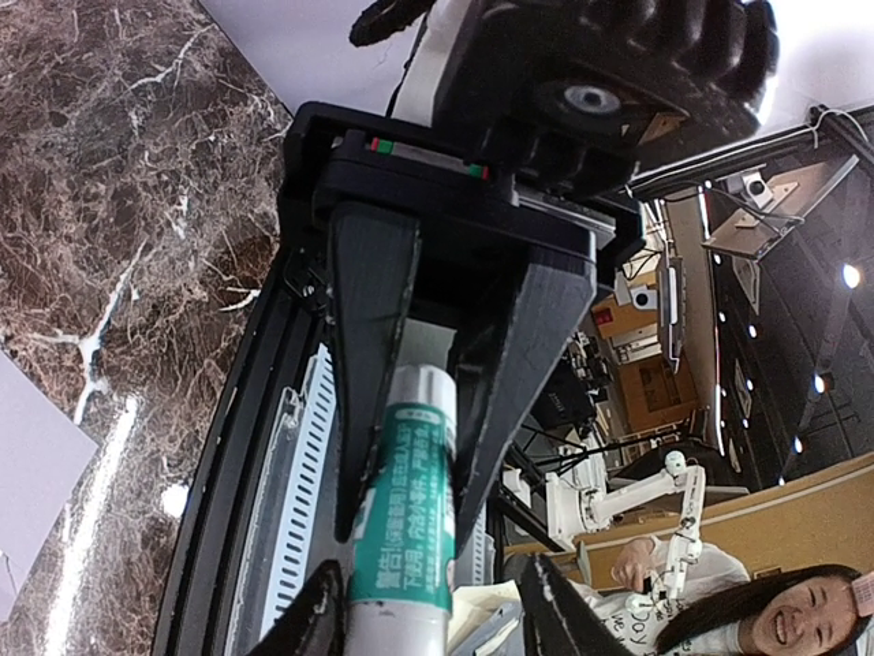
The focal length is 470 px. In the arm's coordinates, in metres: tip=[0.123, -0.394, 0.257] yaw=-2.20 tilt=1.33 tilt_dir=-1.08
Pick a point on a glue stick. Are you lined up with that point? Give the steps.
Glue stick: at (404, 525)
Where the gripper would land if it went straight down: (436, 578)
Error right in the image ≈ -0.011 m
Error up in the image ≈ 0.010 m
Image right, in the arm's axes = (cos(yaw), sin(yaw)) = (cos(-2.20), sin(-2.20)) = (-0.589, -0.808)
Image up, in the arm's axes = (-sin(yaw), cos(yaw)) = (0.808, -0.589)
Move = error right × image right + error up × image up = -0.011 × (-0.589, -0.808) + 0.010 × (0.808, -0.589) = (0.015, 0.003) m
Goal = tip + move = (0.123, -0.394) + (0.015, 0.003) = (0.138, -0.391) m
Distance to move = √(0.015² + 0.003²) = 0.015 m
Lined up (within 0.02 m)? 0.015 < 0.02, so yes
